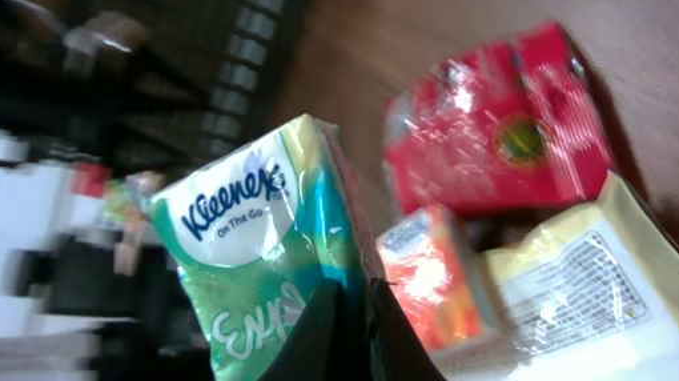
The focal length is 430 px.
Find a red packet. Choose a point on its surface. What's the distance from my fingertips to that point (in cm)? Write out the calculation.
Where the fingertips would meet: pixel (353, 299), depth ≈ 9.5 cm
Red packet: pixel (498, 148), depth ≈ 22.6 cm
Forward = object depth - fingertip depth = 22.6 - 9.5 = 13.1 cm
Right of the fingertips ≈ 7.6 cm
Down from the fingertips ≈ -3.1 cm
Total distance = sqrt(forward^2 + right^2 + down^2) = sqrt(13.1^2 + 7.6^2 + (-3.1)^2) = 15.5 cm
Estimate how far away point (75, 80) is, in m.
0.328
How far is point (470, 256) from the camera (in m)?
0.231
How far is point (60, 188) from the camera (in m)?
2.323
